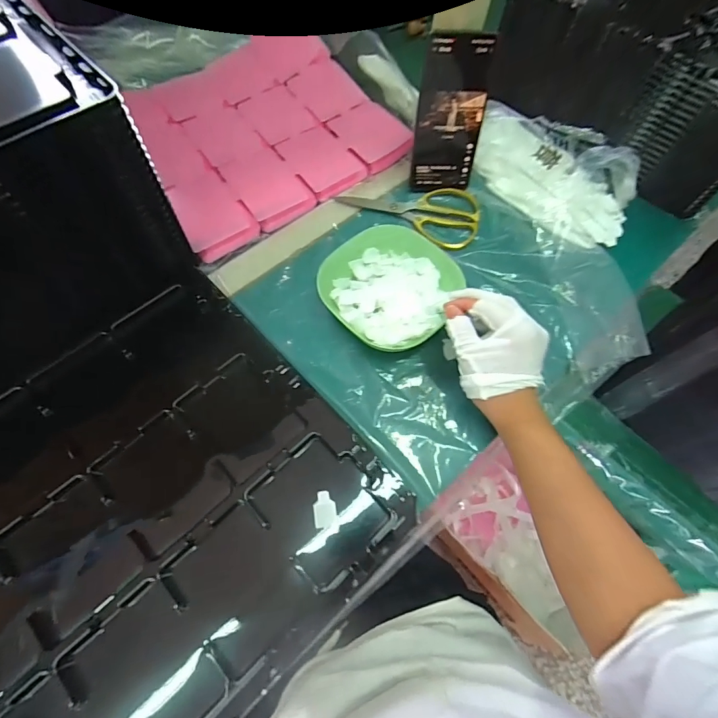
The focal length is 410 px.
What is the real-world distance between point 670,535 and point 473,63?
86.2cm

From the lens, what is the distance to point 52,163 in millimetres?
298

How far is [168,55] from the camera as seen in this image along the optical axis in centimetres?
60.9

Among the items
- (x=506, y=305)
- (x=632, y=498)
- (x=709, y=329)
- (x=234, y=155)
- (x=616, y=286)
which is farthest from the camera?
(x=632, y=498)

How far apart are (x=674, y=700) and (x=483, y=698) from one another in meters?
0.179

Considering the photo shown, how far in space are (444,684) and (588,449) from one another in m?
0.580

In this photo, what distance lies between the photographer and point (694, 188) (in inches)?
20.28

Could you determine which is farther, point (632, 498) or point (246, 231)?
point (632, 498)

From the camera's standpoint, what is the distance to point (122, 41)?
24.70 inches

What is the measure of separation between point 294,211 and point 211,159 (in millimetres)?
129

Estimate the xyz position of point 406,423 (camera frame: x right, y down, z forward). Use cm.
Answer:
(4.6, 6.3, 40.4)

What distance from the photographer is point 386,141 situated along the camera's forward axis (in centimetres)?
55.1

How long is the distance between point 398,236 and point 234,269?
19.3cm

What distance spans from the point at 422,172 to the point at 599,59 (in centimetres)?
24.2

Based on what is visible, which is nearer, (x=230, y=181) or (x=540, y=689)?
(x=540, y=689)

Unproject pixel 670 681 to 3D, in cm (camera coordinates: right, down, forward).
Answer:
(17.8, 18.4, 23.4)

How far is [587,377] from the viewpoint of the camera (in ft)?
1.540

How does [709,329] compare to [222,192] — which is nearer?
[222,192]

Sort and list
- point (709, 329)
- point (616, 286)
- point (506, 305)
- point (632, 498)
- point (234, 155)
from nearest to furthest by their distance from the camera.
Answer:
point (506, 305), point (616, 286), point (234, 155), point (709, 329), point (632, 498)

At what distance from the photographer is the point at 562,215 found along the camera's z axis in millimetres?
477

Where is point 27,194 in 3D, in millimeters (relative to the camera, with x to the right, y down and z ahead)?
(-241, -120, 299)

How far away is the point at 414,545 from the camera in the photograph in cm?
37.9

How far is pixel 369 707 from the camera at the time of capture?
1.092 ft
